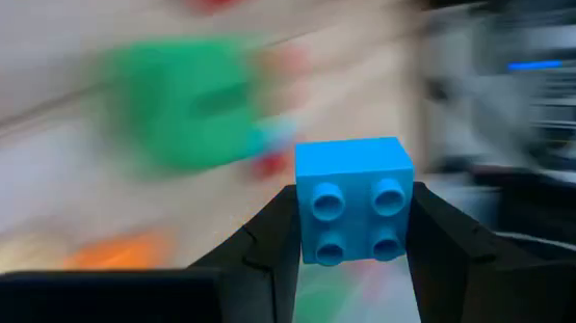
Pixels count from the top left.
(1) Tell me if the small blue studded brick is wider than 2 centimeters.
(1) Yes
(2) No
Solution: (1) Yes
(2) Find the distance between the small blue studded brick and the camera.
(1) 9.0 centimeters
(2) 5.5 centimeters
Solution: (1) 9.0 centimeters
